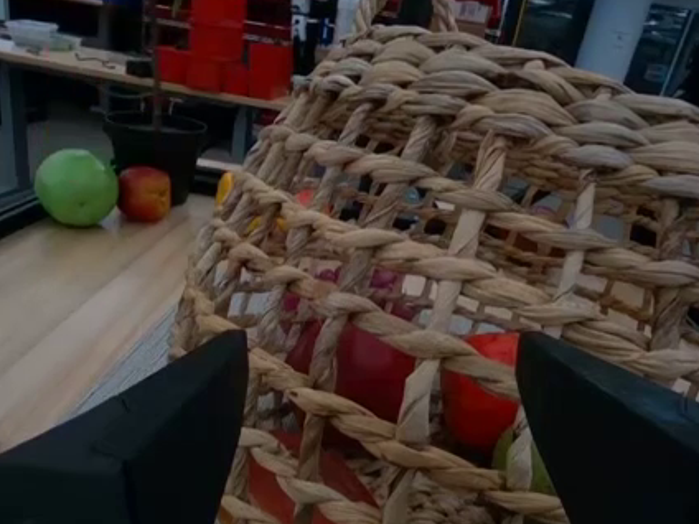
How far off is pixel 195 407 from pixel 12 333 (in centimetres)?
39.4

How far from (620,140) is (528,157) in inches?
1.62

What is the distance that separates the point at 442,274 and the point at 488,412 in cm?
12.9

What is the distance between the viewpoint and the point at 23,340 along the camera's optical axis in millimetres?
391

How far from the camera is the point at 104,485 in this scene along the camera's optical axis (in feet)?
0.177

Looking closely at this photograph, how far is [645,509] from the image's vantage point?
0.070m

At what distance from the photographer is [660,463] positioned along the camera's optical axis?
0.067 m

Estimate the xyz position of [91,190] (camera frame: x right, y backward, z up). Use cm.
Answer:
(-27.6, -56.8, 7.7)

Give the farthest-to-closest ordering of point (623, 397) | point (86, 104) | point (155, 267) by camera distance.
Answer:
point (86, 104) > point (155, 267) > point (623, 397)

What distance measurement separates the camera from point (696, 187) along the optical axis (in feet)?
0.542

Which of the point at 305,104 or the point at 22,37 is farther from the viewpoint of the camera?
the point at 22,37

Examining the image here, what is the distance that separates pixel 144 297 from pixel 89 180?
0.569 ft

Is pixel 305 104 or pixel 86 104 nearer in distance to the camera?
pixel 305 104

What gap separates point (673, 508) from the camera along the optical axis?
6.5 centimetres

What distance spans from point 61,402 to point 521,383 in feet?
1.072

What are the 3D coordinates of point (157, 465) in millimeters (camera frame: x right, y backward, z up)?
(-24, -65, -25)

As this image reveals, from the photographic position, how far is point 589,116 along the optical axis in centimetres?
16.1

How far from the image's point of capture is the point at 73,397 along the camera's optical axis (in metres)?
0.345

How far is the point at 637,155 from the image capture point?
0.555ft

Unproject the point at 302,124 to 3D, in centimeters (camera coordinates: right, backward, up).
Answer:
(-1.7, -19.5, 5.0)

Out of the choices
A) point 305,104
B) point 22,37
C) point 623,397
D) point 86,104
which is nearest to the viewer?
point 623,397

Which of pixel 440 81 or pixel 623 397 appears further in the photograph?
pixel 440 81

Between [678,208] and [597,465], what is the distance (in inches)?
4.85
